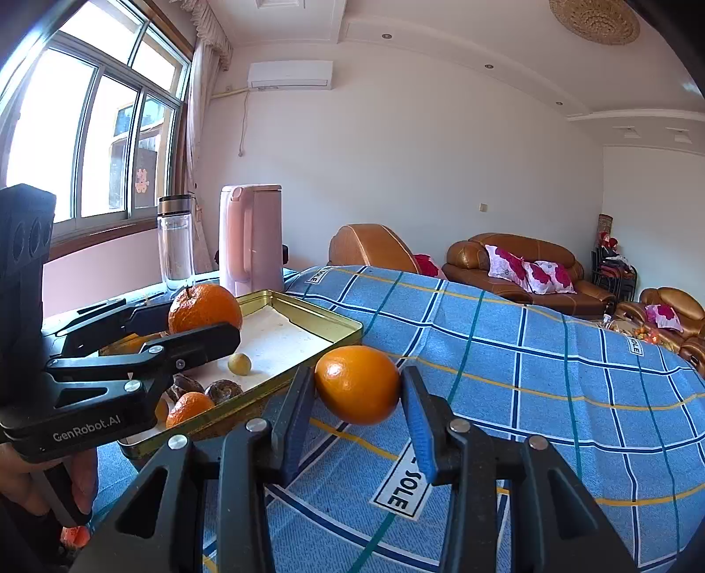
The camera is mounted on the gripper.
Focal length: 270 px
the small yellow-green fruit at (x=239, y=364) distance from viewpoint (m): 0.27
the tray at (x=309, y=309) camera distance (m): 0.38
the point at (x=497, y=131) depth value (m): 2.28
lens-to-point at (x=457, y=236) distance (m): 2.67
Euclidean distance the tray at (x=309, y=309) to the point at (x=350, y=246) (m): 1.24
